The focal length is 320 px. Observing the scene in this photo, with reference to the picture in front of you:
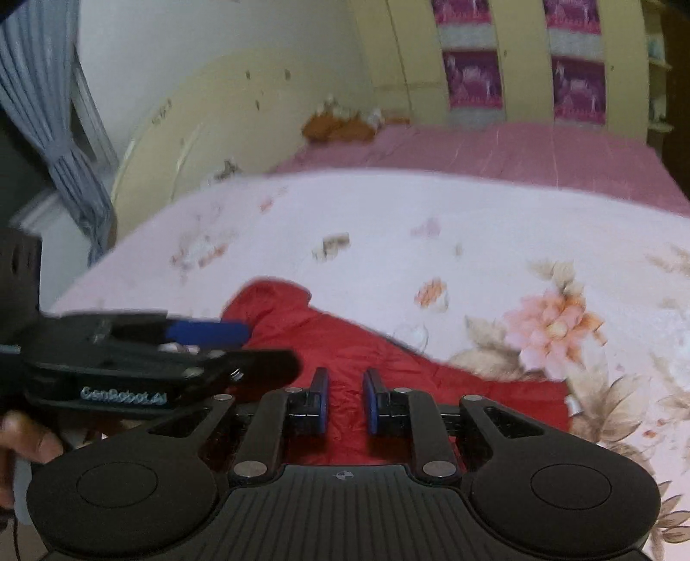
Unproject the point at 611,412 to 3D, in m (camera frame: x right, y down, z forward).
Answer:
(0.197, 0.085, 0.175)

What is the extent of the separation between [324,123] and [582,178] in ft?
4.136

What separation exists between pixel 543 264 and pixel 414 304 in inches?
5.92

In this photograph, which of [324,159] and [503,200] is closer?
[503,200]

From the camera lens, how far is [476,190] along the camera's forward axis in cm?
43.5

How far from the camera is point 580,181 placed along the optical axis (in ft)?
2.884

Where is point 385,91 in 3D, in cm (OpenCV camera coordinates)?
(25.2, -153.6, 203.2)

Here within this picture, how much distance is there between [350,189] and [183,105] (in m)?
0.950

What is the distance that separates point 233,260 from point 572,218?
0.472 m

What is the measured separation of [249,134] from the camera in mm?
1251

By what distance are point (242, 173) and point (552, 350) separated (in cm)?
136.0

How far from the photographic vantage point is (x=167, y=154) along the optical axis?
960mm

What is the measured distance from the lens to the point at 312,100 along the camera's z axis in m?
1.530

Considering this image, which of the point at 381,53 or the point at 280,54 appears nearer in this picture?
the point at 280,54

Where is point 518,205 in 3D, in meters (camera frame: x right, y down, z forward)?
(0.228, -0.128, 0.388)

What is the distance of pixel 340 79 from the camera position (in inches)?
66.20

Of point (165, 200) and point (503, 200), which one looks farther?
point (165, 200)

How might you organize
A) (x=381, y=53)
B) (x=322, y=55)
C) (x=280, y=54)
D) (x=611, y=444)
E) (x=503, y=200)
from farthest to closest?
(x=381, y=53) > (x=322, y=55) > (x=280, y=54) > (x=503, y=200) > (x=611, y=444)

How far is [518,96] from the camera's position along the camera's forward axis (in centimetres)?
160.1

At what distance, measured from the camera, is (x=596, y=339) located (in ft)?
0.730

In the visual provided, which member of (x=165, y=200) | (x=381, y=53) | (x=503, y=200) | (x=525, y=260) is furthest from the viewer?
(x=381, y=53)

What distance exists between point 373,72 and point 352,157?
119.2 centimetres

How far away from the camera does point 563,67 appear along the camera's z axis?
128.4 centimetres
